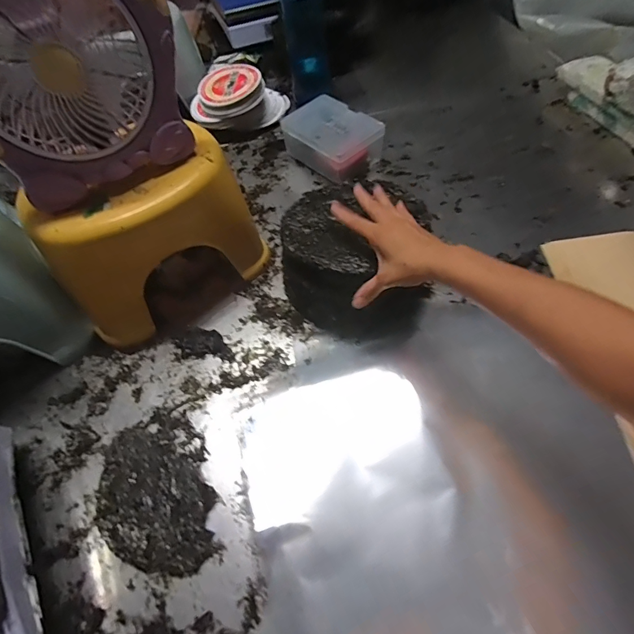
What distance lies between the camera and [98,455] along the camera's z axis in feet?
1.625

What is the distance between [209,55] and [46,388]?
1.056 metres

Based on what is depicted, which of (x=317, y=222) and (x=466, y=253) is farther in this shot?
(x=317, y=222)

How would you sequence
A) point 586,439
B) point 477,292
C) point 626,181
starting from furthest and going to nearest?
point 626,181 → point 586,439 → point 477,292

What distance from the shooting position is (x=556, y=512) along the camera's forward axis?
1.617ft

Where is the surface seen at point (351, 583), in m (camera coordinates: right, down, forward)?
(0.036, 0.274, 0.398)

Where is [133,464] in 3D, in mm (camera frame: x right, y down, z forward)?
(-223, 179, 472)

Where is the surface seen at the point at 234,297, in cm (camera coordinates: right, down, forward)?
(-13.1, -3.1, 61.8)

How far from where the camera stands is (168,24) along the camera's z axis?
16.97 inches

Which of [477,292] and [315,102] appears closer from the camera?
[477,292]

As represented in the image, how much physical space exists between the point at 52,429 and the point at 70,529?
0.453 ft

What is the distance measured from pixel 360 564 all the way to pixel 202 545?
6.82 inches

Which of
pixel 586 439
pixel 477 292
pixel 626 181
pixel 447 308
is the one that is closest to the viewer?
pixel 477 292

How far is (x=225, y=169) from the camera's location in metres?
0.544

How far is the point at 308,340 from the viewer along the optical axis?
0.564 m

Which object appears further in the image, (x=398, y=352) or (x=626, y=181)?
(x=626, y=181)

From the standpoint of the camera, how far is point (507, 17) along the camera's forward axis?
126.2 centimetres

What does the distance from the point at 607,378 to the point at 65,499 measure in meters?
0.580

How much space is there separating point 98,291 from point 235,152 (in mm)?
481

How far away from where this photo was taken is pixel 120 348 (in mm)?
580

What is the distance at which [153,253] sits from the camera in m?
0.519

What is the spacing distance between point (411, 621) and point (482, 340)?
336mm

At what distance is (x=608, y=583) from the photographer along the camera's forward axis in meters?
0.456
